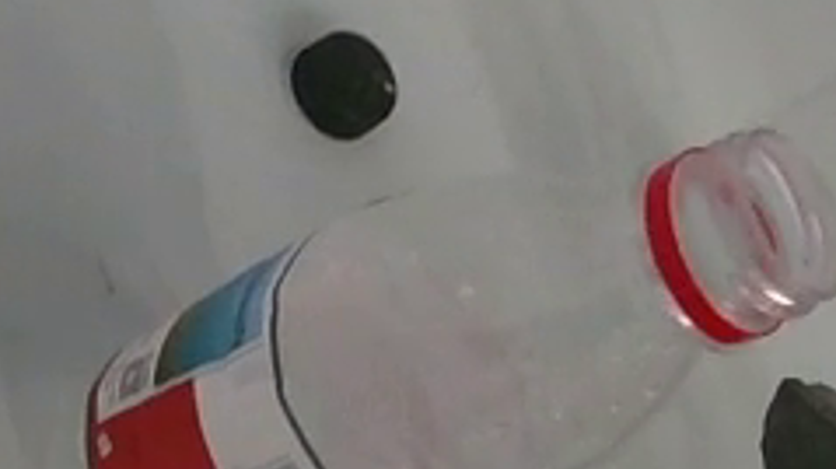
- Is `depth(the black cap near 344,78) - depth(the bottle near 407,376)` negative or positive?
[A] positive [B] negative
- [A] positive
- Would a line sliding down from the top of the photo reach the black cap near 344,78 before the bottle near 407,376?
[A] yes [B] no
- [A] yes
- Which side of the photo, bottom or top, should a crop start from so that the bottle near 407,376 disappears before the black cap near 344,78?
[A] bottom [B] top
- [A] bottom
